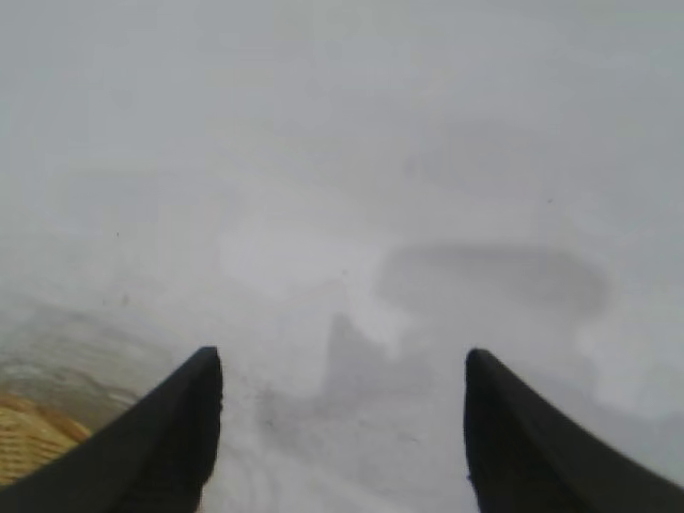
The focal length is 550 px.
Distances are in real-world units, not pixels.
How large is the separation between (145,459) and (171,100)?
8.28 inches

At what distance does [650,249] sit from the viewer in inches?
7.53

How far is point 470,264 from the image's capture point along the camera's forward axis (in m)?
0.21

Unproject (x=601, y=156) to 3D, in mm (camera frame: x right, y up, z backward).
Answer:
(93, 32, -201)

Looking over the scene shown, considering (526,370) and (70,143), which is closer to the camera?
(526,370)

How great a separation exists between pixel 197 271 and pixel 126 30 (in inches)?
5.10

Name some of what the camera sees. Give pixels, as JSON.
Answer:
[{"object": "basket", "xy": [32, 438]}]

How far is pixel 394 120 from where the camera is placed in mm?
225

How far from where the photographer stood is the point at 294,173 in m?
0.23

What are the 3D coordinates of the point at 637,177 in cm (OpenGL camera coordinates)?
(10.4, 2.4, -19.6)

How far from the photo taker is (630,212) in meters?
0.20

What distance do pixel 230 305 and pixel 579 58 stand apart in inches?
6.64

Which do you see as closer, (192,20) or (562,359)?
(562,359)

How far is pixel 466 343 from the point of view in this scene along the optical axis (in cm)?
20.2

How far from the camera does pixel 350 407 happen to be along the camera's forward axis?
8.24 inches

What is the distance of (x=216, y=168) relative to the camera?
244mm

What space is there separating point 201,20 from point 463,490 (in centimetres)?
23.1
